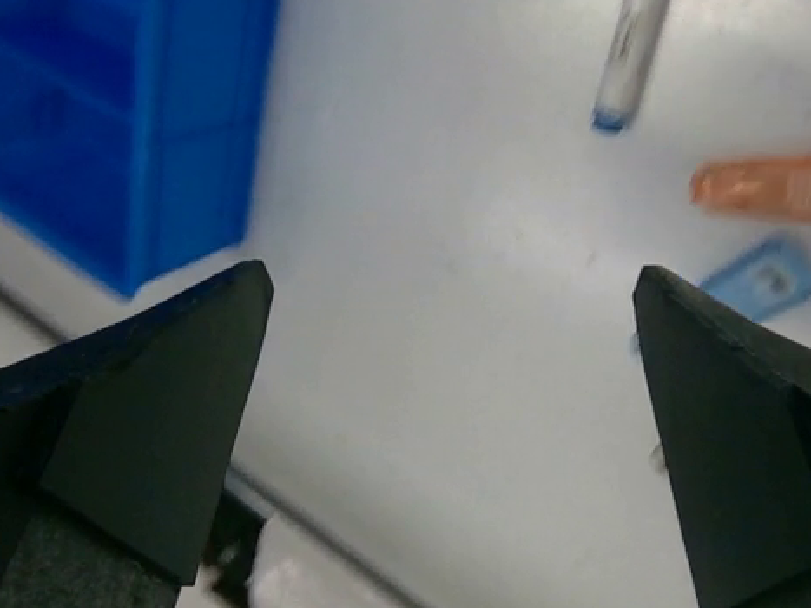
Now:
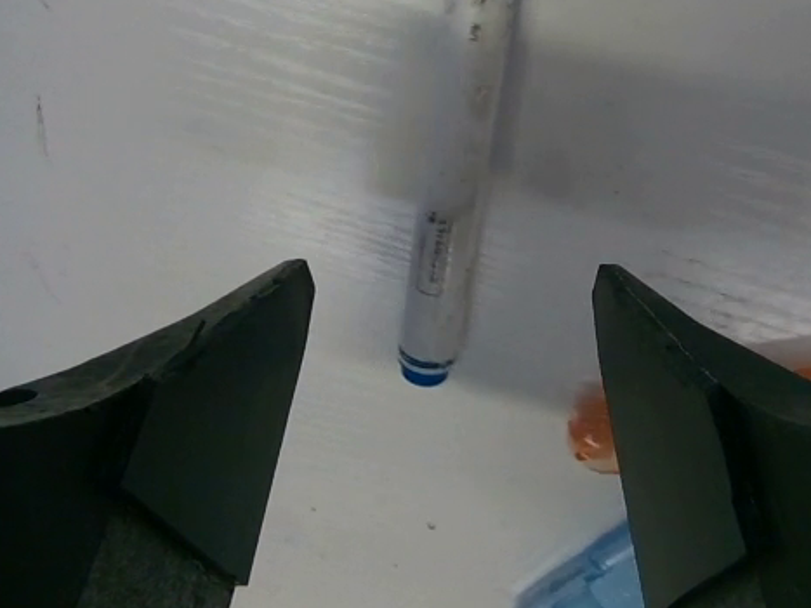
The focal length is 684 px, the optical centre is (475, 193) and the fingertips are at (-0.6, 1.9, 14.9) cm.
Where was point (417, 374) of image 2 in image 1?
[602, 119]
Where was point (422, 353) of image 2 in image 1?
[608, 106]
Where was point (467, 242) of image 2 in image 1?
[646, 35]
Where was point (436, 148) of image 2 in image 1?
out of view
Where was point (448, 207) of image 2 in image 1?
[637, 10]
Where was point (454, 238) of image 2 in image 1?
[637, 31]
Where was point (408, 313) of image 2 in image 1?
[603, 77]
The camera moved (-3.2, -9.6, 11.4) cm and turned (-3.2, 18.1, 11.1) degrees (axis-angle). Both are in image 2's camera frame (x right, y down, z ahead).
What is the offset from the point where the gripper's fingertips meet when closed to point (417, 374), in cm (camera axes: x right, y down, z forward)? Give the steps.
Match in image 1: (602, 119)
Lens distortion: small
Without the rotation = (602, 119) rotated by (3.2, -18.1, -11.1) degrees = (365, 78)
Parallax in y = 78 - 374 = -296 px
Pixels from centre = 78 - 193 = -115 px
Depth = (focal length × move down - pixels from centre × move ahead) / parallax = (684 × (-9.6) - (-115) × 11.4) / (-296) = (-6566.4 - (-1311)) / (-296) = -5255.4 / (-296) = 17.8 cm
Right of the camera = (x - centre x) × depth / focal length = (417 - 475) × 17.8 / 684 = -1.5 cm
Down from the camera = (y - centre y) × depth / focal length = (374 - 193) × 17.8 / 684 = 4.7 cm
From the fingertips = (right, down, depth) - fingertips = (-1.5, 4.7, 17.8) - (-0.6, 1.9, 14.9) = (-0.9, 2.8, 2.9) cm
Between the fingers? no
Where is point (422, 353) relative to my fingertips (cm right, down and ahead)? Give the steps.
Match in image 1: (608, 106)
Lens distortion: small
Without the rotation = (608, 106) rotated by (3.2, -18.1, -11.1) degrees = (368, 64)
Parallax in y = 64 - 353 = -289 px
Pixels from centre = 64 - 193 = -129 px
Depth = (focal length × move down - pixels from centre × move ahead) / parallax = (684 × (-9.6) - (-129) × 11.4) / (-289) = (-6566.4 - (-1470.6)) / (-289) = -5095.8 / (-289) = 17.6 cm
Right of the camera = (x - centre x) × depth / focal length = (422 - 475) × 17.6 / 684 = -1.4 cm
Down from the camera = (y - centre y) × depth / focal length = (353 - 193) × 17.6 / 684 = 4.1 cm
From the fingertips = (right, down, depth) - fingertips = (-1.4, 4.1, 17.6) - (-0.6, 1.9, 14.9) = (-0.8, 2.2, 2.7) cm
Between the fingers? no
